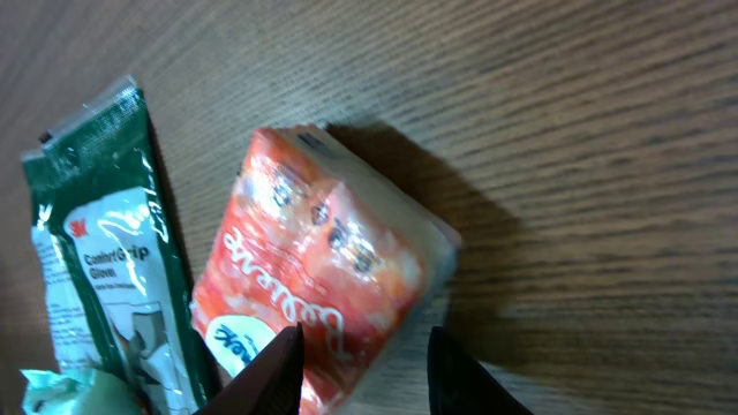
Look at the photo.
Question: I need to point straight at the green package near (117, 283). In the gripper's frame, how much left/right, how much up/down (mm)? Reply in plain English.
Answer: Go 111 millimetres left and 29 millimetres down.

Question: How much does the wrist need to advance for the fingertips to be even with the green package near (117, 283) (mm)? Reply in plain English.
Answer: Around 63 millimetres forward.

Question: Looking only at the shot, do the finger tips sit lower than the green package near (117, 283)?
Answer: Yes.

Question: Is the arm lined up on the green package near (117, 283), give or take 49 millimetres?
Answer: No.

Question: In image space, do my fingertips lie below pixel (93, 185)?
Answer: Yes.

